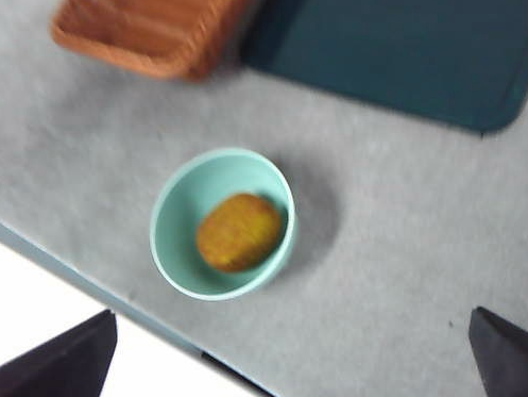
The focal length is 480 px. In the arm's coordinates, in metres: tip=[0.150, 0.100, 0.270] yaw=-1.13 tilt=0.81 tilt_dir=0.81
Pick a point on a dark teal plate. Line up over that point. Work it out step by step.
Dark teal plate: pixel (429, 36)
Spot straight below the gripper: (415, 372)
Offset right in the picture ≈ 0.035 m
Offset up in the picture ≈ 0.275 m
Picture right, in the arm's axes = (cos(yaw), sin(yaw)) = (cos(-1.13), sin(-1.13)) = (0.427, -0.904)
Picture up, in the arm's axes = (-sin(yaw), cos(yaw)) = (0.904, 0.427)
Move = offset right * picture right + offset up * picture up = 0.035 * (0.427, -0.904) + 0.275 * (0.904, 0.427) = (0.264, 0.086) m
Goal = tip + move = (0.150, 0.100) + (0.264, 0.086) = (0.414, 0.186) m
Distance to move = sqrt(0.264^2 + 0.086^2) = 0.278 m
Lined up before the move (within 0.02 m)? 0.278 >= 0.02, so no
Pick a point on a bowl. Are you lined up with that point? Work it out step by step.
Bowl: pixel (217, 175)
Spot straight below the gripper: (415, 372)
Offset right in the picture ≈ -0.146 m
Offset up in the picture ≈ 0.156 m
Picture right, in the arm's axes = (cos(yaw), sin(yaw)) = (cos(-1.13), sin(-1.13)) = (0.427, -0.904)
Picture up, in the arm's axes = (-sin(yaw), cos(yaw)) = (0.904, 0.427)
Move = offset right * picture right + offset up * picture up = -0.146 * (0.427, -0.904) + 0.156 * (0.904, 0.427) = (0.079, 0.199) m
Goal = tip + move = (0.150, 0.100) + (0.079, 0.199) = (0.229, 0.299) m
Distance to move = sqrt(0.079^2 + 0.199^2) = 0.214 m
Lined up (within 0.02 m)? 0.214 >= 0.02, so no
